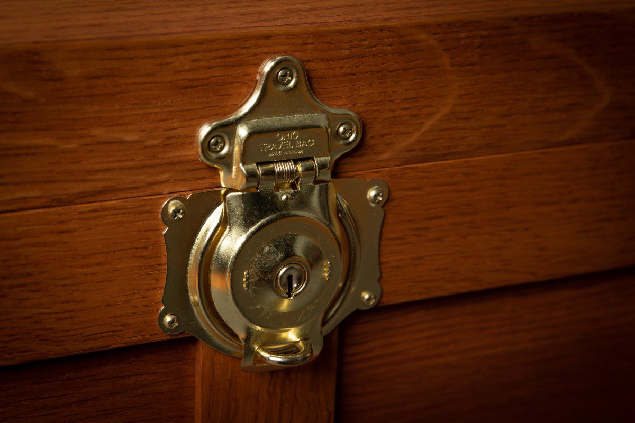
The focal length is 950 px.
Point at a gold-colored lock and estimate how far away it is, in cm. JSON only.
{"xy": [273, 228], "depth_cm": 34.4}
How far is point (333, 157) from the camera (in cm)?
35.1
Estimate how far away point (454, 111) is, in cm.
36.3
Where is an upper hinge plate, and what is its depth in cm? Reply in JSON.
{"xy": [278, 133], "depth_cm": 33.5}
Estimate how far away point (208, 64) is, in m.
0.323
